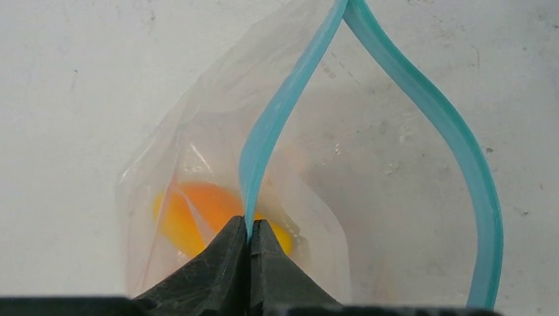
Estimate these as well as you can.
<question>What's the distance from my viewpoint to the surface at 538,82?</question>
<answer>30.5 cm</answer>
<question>Where along the depth axis is the surface at 46,258, counting from the camera?</question>
<answer>41.0 cm</answer>
<question>What's the distance to the surface at 346,255 from the camera position?</question>
<answer>33.1 cm</answer>
<question>What's the distance from my viewpoint to the surface at 497,187?</question>
<answer>30.6 cm</answer>
<question>Say how far the surface at 346,255 is from the surface at 437,302.</question>
<answer>7.4 cm</answer>
<question>the camera and the surface at 373,205 more than 60 cm apart?</question>
<answer>no</answer>
